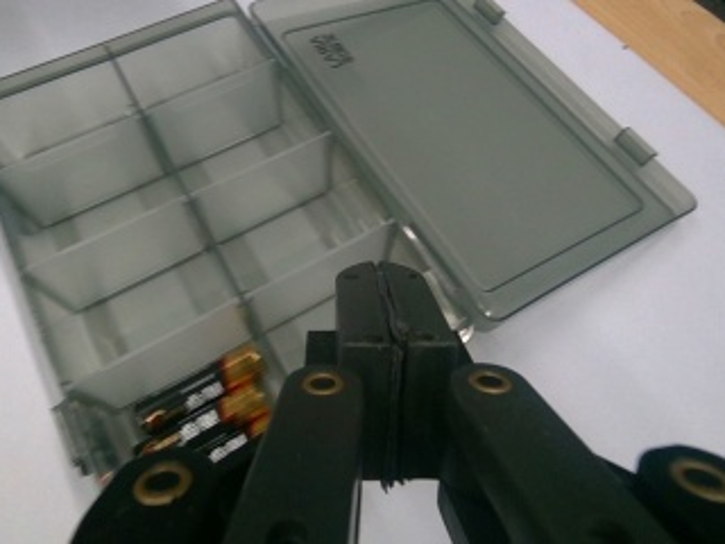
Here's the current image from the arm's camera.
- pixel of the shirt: no shirt in view
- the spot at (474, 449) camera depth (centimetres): 6.4
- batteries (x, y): (202, 411)
